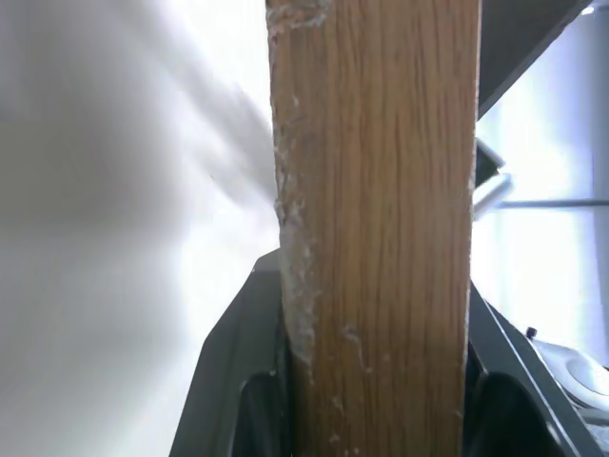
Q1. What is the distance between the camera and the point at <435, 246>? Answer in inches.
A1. Seen from the camera, the point at <435, 246> lies at a depth of 2.3 inches.

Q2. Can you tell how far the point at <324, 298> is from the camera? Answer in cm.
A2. The distance between the lens and the point at <324, 298> is 6.0 centimeters.

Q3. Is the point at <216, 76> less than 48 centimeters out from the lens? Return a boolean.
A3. True

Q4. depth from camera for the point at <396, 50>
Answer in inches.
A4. The camera sees the point at <396, 50> at a depth of 2.3 inches.

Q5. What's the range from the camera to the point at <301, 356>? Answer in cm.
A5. Relative to the camera, the point at <301, 356> sits at a depth of 6.2 centimeters.

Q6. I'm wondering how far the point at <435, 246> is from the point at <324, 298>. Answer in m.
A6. From the point at <324, 298> to the point at <435, 246> it is 0.019 meters.

